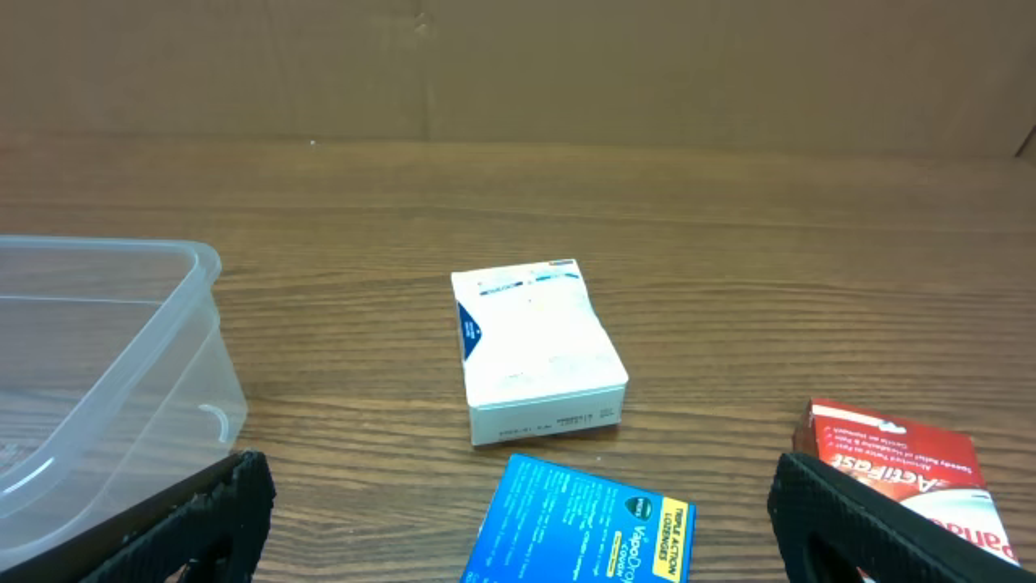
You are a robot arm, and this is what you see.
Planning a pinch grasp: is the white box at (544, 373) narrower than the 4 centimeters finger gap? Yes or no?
no
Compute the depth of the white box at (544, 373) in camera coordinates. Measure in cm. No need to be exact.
26 centimeters
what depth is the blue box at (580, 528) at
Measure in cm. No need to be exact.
21 centimeters
